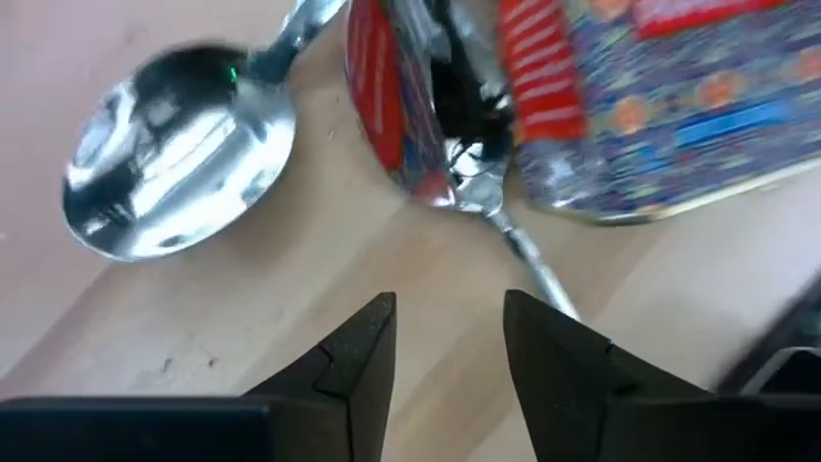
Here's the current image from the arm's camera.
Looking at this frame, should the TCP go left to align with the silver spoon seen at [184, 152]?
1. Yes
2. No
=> 1. Yes
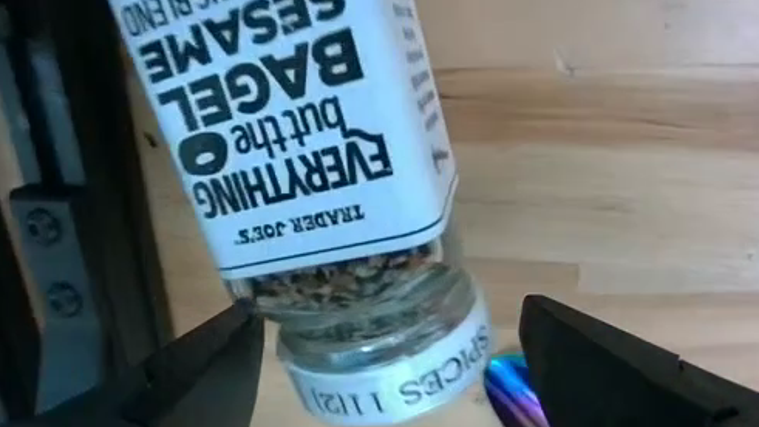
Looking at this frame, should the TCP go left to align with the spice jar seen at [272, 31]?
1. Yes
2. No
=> 1. Yes
